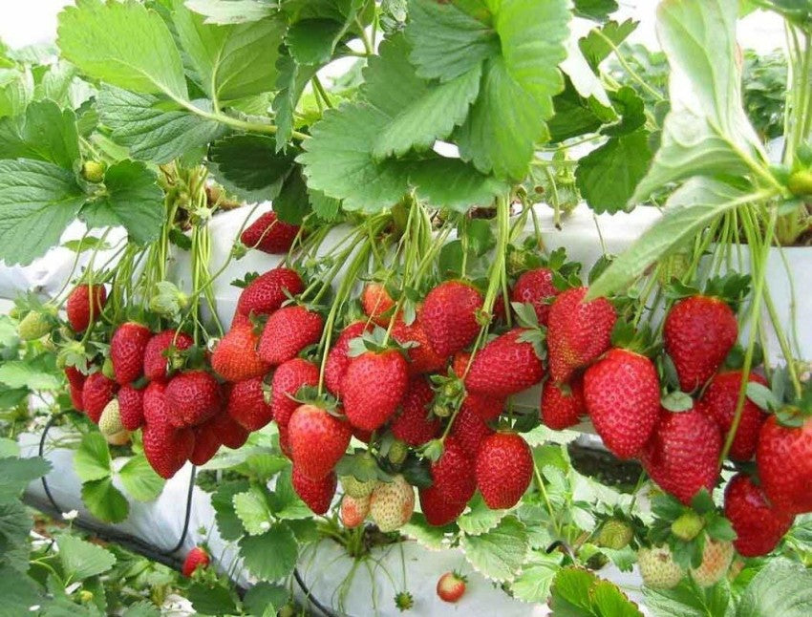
Operator: distance camera the green leaf at pixel x=154, y=125
A rough figure will do. Answer in a sentence.
Robot: It's 61 centimeters away.
Operator: does the ripe red strawberry at pixel x=623, y=400 exceed 70 centimeters in distance from the camera
(yes/no)
Robot: No
Operator: Guess how far the unripe green strawberry at pixel x=392, y=504 is from the lens. A rough figure will do. Tell me briefly.
Robot: Estimated at 59 centimeters.
